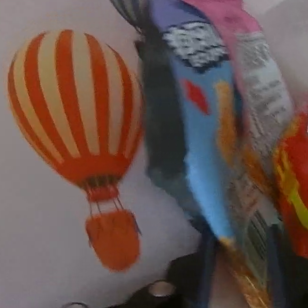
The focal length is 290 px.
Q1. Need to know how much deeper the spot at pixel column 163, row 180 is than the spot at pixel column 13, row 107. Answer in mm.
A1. 27

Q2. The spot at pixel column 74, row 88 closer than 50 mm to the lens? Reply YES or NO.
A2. NO.

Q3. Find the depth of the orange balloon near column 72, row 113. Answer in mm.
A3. 102

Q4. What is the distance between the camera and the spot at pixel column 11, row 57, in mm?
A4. 92

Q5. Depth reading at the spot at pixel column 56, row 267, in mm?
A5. 83

